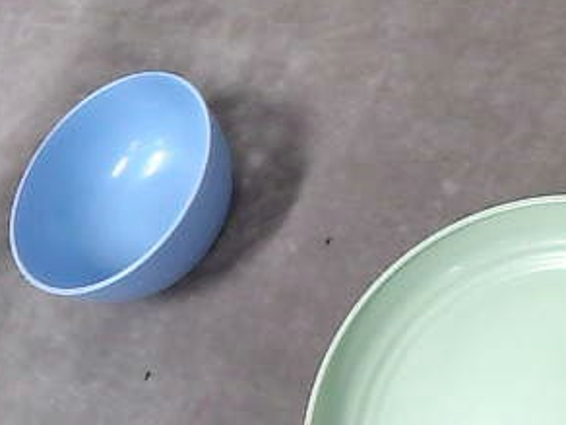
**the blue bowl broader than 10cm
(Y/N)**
Y

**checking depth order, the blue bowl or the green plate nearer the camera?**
the green plate

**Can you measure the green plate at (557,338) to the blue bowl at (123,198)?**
27.9cm

